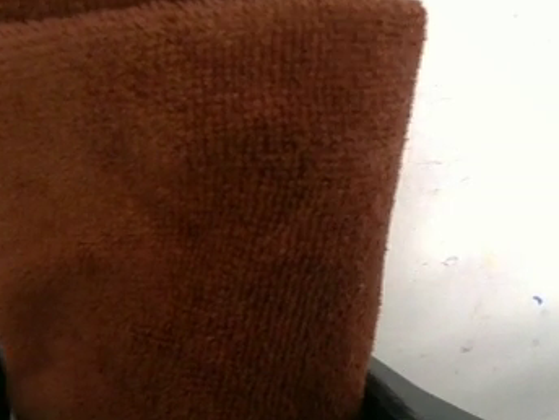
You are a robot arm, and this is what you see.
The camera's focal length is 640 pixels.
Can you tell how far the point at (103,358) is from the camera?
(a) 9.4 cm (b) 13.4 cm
a
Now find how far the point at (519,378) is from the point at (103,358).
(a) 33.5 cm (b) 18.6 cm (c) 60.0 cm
b
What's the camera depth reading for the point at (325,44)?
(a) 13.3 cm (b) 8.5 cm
b
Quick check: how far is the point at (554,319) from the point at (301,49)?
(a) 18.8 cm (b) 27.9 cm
a
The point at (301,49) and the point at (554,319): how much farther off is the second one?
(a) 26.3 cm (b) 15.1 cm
b
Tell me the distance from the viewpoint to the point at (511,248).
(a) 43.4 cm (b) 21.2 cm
b
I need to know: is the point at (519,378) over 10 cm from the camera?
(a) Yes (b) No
a
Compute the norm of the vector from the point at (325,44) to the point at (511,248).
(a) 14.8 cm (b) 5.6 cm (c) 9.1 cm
a
